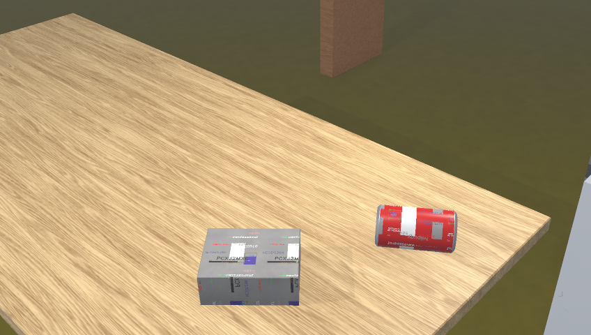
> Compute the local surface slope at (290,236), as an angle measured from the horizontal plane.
0 deg
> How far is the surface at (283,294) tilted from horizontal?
90 deg
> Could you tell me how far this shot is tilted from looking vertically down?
57 deg
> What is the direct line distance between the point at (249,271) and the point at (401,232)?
243 mm
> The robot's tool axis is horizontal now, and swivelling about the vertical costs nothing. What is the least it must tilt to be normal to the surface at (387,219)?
56 deg
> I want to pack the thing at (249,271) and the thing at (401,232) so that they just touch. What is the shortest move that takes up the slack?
115 mm
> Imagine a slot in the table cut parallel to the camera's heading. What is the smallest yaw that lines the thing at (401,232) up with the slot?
80 deg
